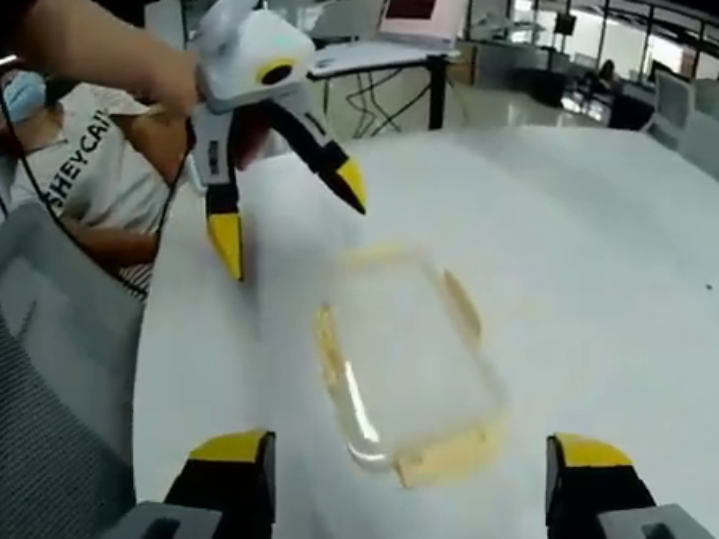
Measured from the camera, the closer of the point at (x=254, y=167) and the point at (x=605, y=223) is the point at (x=605, y=223).
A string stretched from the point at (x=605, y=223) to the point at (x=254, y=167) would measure 510 mm.
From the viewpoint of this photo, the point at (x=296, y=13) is 4111 mm away.
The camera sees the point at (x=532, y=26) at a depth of 3604 mm.
